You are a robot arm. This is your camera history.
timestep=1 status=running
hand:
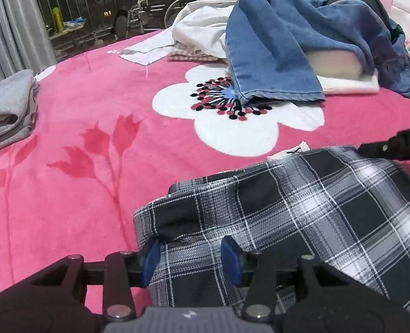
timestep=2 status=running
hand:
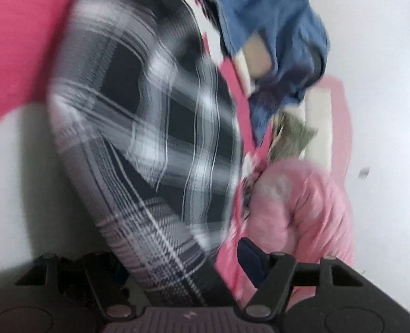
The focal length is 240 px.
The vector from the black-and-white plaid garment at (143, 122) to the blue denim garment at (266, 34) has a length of 363 mm.
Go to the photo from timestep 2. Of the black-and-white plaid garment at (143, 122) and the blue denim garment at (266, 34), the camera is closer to the black-and-white plaid garment.
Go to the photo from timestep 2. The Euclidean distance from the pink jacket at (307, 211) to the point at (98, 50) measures 600 mm.
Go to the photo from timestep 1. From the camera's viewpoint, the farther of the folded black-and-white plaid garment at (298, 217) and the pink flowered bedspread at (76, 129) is the pink flowered bedspread.
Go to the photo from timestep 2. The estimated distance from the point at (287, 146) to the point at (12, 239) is 1289 mm.
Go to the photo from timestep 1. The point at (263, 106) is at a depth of 297 mm.
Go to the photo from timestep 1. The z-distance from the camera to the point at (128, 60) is 463 mm.
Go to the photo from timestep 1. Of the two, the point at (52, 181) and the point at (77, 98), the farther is the point at (77, 98).
